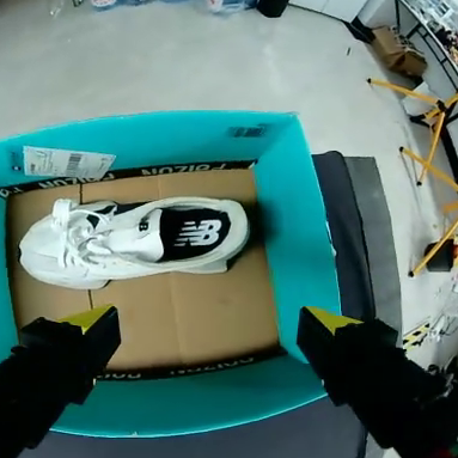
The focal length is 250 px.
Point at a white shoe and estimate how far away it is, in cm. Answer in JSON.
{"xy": [81, 246], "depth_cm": 23.4}
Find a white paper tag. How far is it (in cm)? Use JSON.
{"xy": [42, 162], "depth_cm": 23.5}
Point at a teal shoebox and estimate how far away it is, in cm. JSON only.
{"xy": [194, 402], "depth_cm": 20.3}
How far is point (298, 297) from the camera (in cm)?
26.6
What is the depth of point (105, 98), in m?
1.209
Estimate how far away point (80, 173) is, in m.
0.291
